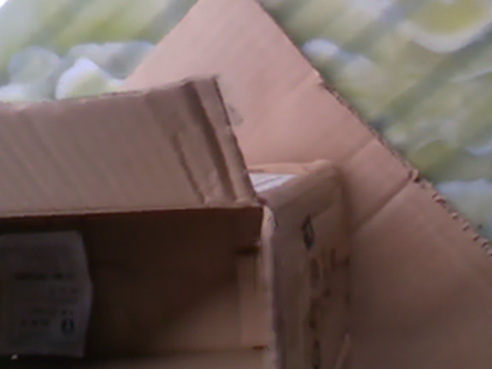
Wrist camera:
The physical width of the white paper slip at column 40, row 263 comes out to 1.9 in.
